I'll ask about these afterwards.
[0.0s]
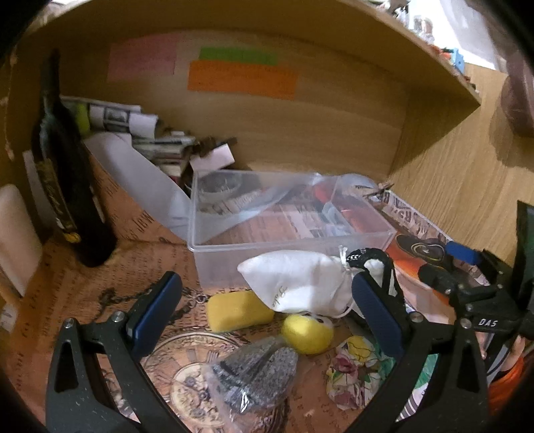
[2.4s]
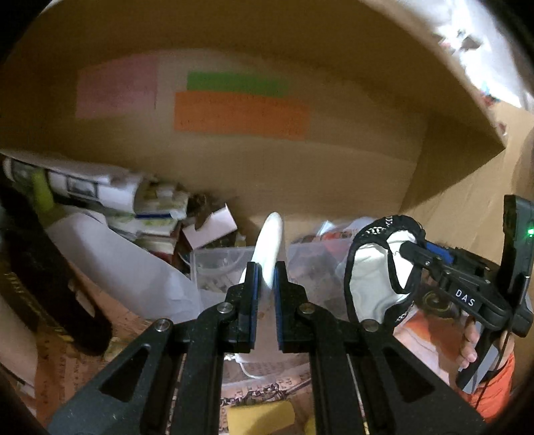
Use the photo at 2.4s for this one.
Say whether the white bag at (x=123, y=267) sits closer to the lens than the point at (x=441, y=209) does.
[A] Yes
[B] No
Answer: A
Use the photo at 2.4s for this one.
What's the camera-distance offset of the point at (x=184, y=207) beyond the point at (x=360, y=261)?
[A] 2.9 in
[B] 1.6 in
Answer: B
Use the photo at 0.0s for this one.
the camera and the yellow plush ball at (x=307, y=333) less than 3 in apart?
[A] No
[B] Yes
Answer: A
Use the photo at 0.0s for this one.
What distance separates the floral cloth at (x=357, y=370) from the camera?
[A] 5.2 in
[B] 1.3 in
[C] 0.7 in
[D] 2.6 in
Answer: A
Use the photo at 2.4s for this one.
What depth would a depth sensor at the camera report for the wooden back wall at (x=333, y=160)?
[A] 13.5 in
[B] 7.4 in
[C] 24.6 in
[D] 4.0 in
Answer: A
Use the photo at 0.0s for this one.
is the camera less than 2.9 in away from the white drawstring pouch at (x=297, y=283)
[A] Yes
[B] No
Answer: B
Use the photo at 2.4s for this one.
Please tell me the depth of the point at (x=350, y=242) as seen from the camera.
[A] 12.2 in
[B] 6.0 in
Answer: A
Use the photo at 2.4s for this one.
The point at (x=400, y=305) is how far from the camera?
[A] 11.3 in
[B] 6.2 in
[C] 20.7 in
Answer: B
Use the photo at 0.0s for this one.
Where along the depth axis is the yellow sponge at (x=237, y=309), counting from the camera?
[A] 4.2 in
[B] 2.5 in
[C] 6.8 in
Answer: C
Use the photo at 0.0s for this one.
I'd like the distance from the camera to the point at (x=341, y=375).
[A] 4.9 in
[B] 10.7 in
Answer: A
